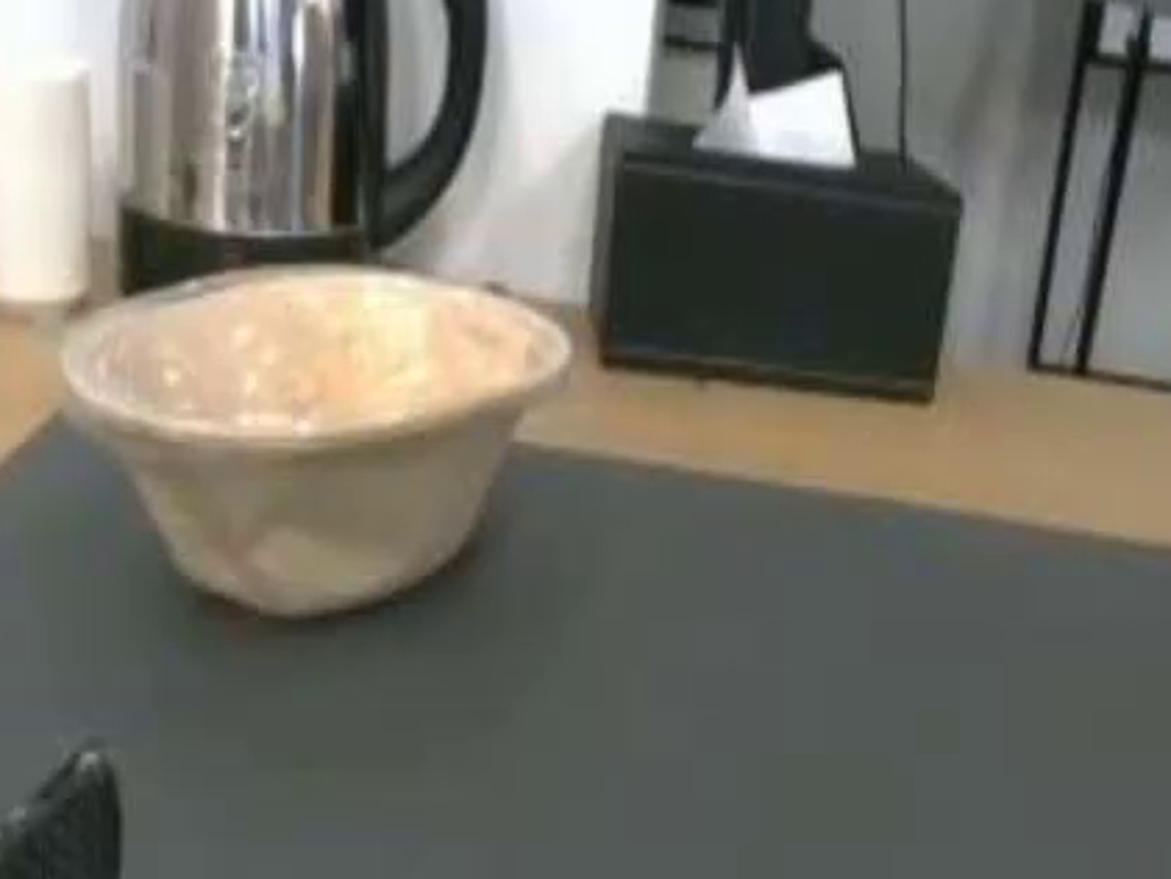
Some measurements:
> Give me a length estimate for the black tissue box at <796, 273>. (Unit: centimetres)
My estimate is 20.3 cm.
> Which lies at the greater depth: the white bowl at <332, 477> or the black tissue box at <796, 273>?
the black tissue box
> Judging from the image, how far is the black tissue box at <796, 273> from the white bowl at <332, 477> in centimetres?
The distance is about 40.3 cm.
